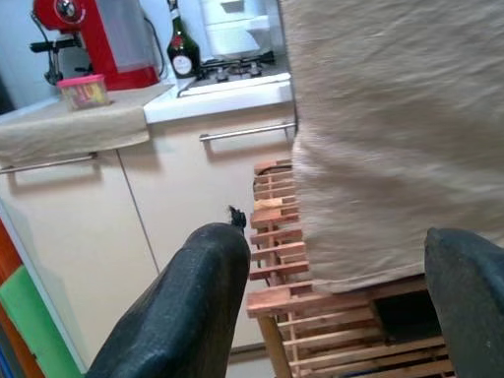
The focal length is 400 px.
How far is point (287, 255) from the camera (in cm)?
58.0
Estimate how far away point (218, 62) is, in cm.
107.4
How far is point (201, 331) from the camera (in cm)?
6.4
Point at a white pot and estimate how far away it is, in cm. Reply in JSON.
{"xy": [233, 16], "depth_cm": 102.7}
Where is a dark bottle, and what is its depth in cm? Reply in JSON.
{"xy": [181, 43], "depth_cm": 115.2}
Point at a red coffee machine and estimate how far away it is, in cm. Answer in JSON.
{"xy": [90, 30], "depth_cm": 104.1}
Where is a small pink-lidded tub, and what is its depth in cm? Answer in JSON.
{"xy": [83, 90], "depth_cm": 87.6}
